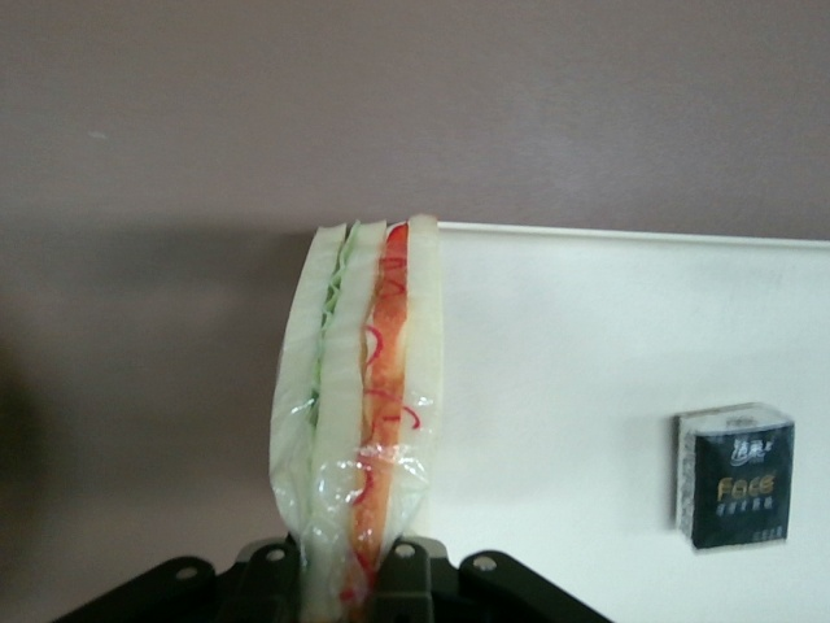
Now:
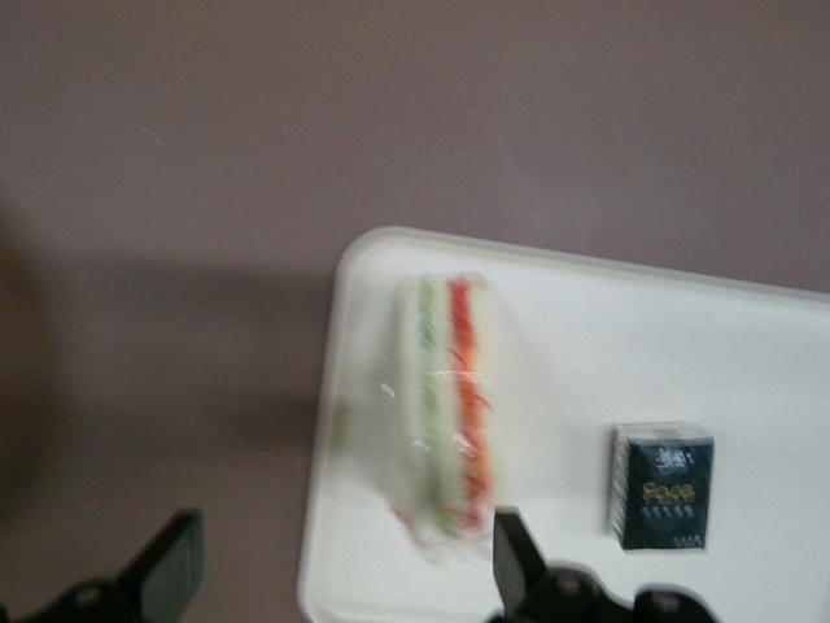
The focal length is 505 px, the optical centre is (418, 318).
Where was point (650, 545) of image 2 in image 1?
[727, 542]
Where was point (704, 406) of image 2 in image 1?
[777, 383]
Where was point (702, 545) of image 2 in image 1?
[785, 535]
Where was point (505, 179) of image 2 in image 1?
[531, 146]
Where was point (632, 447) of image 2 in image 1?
[700, 441]
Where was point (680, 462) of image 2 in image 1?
[756, 452]
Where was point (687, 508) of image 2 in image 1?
[768, 499]
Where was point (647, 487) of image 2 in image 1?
[723, 483]
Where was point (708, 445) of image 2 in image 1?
[787, 427]
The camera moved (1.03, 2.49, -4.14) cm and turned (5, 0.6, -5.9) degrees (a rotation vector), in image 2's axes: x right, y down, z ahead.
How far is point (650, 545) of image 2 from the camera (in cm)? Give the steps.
Match in image 1: (727, 542)
Lens distortion: small
Without the rotation = (727, 542) rotated by (-5, -0.6, 5.9) degrees = (706, 628)
Shift in y = 628 − 545 = 83 px
Pixels from centre = 628 − 318 = 310 px
Depth = (focal length × move down − pixels from centre × move ahead) ÷ shift = (505 × 2.49 − 310 × (-4.14)) ÷ 83 = (1257.45 − (-1283.4)) ÷ 83 = 2540.85 ÷ 83 = 30.6 cm
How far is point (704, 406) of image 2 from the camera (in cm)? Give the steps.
Match in image 1: (777, 383)
Lens distortion: small
Without the rotation = (777, 383) rotated by (-5, -0.6, 5.9) degrees = (765, 465)
Shift in x = 765 − 704 = 61 px
Pixels from centre = 765 − 418 = 347 px
Depth = (focal length × move right − pixels from centre × move ahead) ÷ shift = (505 × 1.03 − 347 × (-4.14)) ÷ 61 = (520.15 − (-1436.58)) ÷ 61 = 1956.73 ÷ 61 = 32.1 cm
